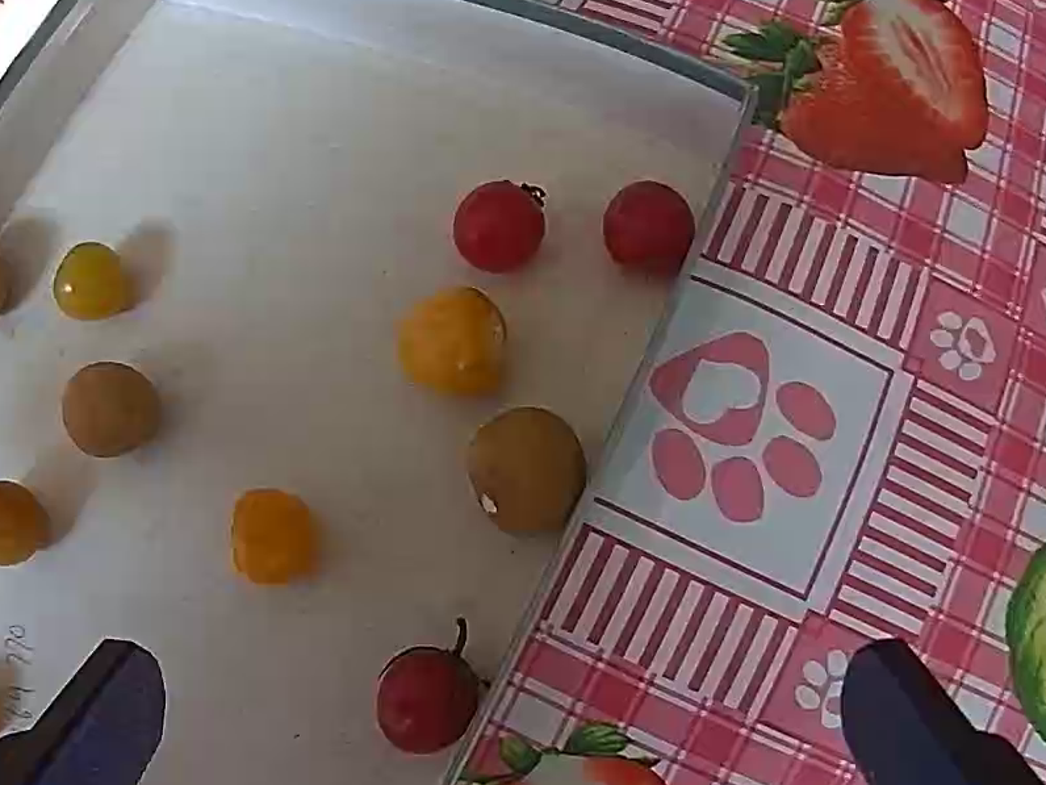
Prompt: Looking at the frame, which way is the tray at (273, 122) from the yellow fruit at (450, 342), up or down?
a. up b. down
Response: a. up

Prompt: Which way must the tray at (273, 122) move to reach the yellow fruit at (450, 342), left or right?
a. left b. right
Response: b. right

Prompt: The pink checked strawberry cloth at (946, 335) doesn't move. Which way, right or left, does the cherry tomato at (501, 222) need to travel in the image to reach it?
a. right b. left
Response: a. right

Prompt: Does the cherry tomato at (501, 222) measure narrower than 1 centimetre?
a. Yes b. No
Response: b. No

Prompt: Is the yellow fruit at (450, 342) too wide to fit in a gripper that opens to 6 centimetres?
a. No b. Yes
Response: a. No

